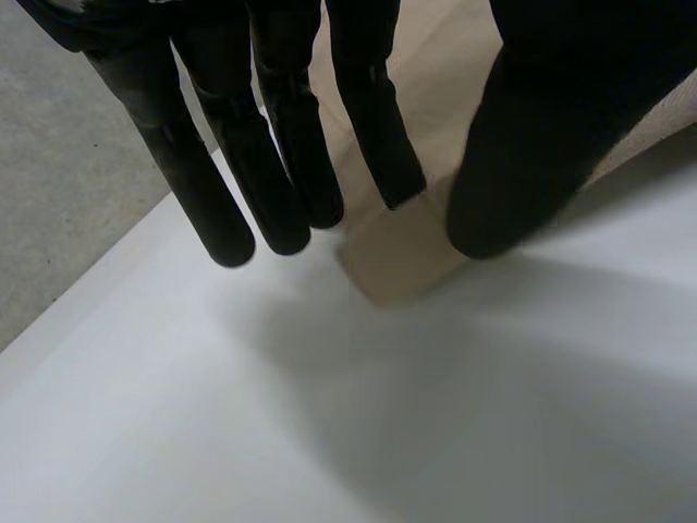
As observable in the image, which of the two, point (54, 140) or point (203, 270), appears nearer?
point (203, 270)

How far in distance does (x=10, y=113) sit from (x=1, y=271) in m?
0.157

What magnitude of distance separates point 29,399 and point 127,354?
0.101m

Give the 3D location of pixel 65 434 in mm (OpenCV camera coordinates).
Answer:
(-138, 82, 206)

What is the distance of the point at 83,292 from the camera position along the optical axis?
400mm

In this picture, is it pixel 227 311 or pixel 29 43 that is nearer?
pixel 227 311

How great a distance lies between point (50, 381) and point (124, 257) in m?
0.159

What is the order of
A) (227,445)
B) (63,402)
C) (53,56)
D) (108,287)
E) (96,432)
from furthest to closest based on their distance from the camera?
1. (53,56)
2. (108,287)
3. (63,402)
4. (96,432)
5. (227,445)

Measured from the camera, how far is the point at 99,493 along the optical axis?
0.156 meters

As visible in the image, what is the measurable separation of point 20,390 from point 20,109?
0.946 ft

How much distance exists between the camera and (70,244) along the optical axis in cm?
46.2

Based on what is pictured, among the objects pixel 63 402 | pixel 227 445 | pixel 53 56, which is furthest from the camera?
pixel 53 56

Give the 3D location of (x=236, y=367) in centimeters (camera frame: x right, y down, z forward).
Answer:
(-4.4, 4.0, 16.5)

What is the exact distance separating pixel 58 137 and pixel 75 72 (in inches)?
2.79

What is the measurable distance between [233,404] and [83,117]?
1.441 ft

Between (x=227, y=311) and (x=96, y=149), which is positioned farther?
(x=96, y=149)

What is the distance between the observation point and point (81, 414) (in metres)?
0.211

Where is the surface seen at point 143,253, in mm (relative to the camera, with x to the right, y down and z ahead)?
(-186, -11, 384)

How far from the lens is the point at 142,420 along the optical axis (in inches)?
6.91

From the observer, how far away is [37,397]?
26.4 cm

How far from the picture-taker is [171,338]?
211 millimetres

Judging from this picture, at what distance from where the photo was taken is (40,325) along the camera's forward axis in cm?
40.5

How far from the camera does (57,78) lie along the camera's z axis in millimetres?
434
